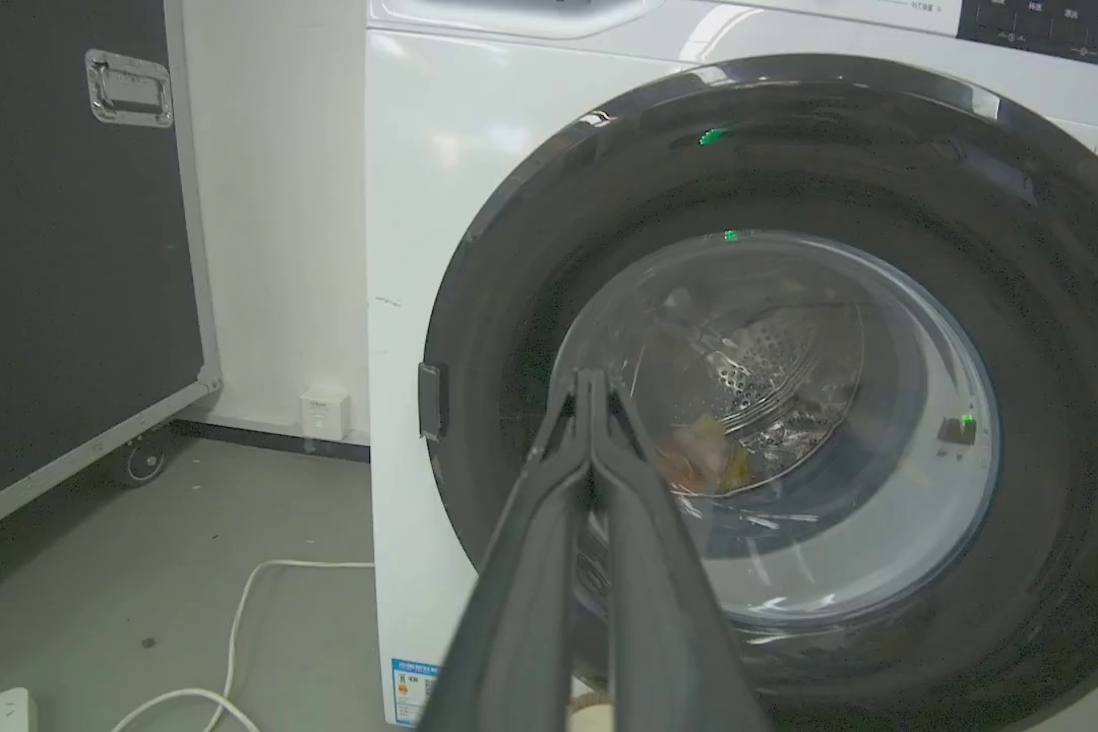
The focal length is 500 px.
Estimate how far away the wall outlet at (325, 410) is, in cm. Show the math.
Real span ≈ 11.8 cm
Edge pixels: (325, 386), (325, 439)
Span in the image = 439 - 386 = 53 px
Distance from the camera = focal length · real span / span in the image = 500 · 11.8 / 53 = 111.3 cm
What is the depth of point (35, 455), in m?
0.696
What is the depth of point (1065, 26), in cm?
29.1
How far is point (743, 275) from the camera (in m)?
0.397
